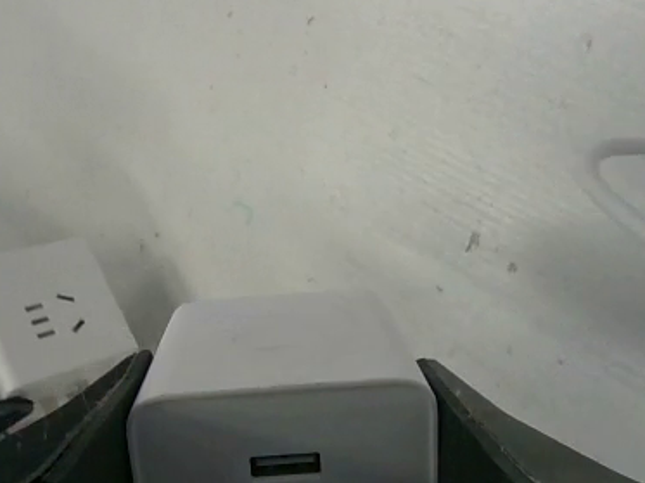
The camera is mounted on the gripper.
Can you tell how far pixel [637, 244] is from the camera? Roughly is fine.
19 cm or so.
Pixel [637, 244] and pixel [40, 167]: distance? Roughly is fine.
34 cm
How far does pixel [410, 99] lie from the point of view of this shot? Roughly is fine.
Roughly 23 cm.
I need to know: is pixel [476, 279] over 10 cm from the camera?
yes
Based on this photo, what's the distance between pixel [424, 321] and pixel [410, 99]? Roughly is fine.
Around 7 cm.
